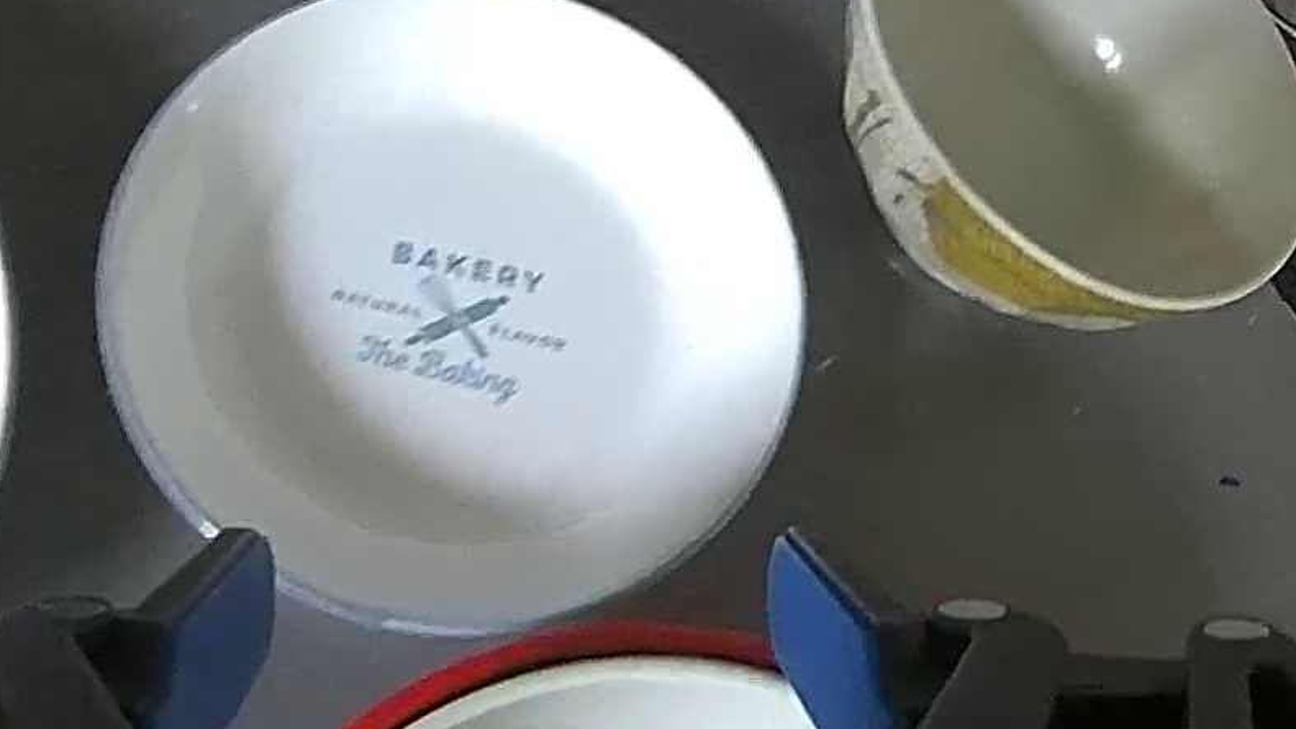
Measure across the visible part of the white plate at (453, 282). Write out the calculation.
Real size ~ 16.9 cm
Edge pixels: (121, 412), (777, 194)
Size in the image = sqrt((777 - 121)**2 + (412 - 194)**2) = 691 px
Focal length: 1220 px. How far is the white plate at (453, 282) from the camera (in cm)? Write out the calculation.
Distance = focal length * real size / size in the image = 1220 * 16.9 / 691 = 29.8 cm
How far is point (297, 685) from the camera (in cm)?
26.9
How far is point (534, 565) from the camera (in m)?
0.275
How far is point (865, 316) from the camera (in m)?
0.335
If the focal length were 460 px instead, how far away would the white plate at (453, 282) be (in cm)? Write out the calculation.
Distance = focal length * real size / size in the image = 460 * 16.9 / 691 = 11.3 cm
